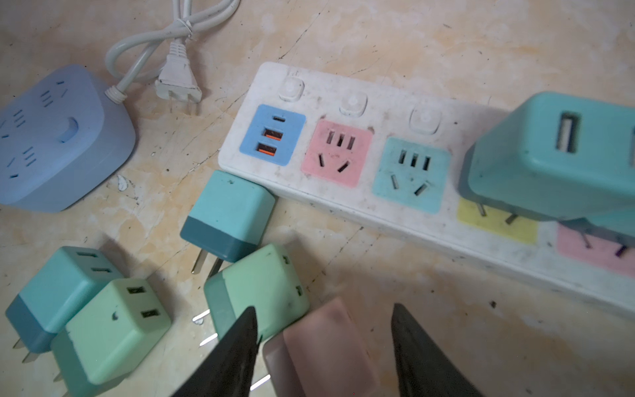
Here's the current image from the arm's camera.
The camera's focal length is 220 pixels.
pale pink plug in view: Yes
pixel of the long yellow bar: Not in frame
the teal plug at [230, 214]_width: 45 millimeters
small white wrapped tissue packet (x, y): Small white wrapped tissue packet not found
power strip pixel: [322, 99]
